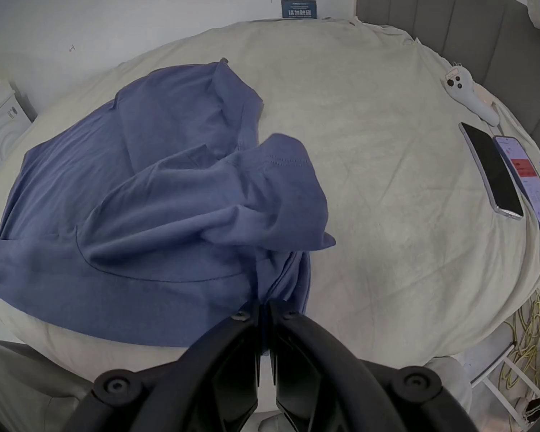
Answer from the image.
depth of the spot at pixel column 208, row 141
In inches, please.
That's 7.9 in.
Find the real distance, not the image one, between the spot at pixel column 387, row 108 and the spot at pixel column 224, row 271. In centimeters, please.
About 26.1 cm, straight-line.
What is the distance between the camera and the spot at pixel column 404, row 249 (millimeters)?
130 mm, roughly.
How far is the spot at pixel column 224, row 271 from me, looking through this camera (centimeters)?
Depth: 14.1 cm.
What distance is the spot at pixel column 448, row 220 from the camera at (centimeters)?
Its depth is about 13.5 cm.
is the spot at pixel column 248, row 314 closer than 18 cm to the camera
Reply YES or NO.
YES.
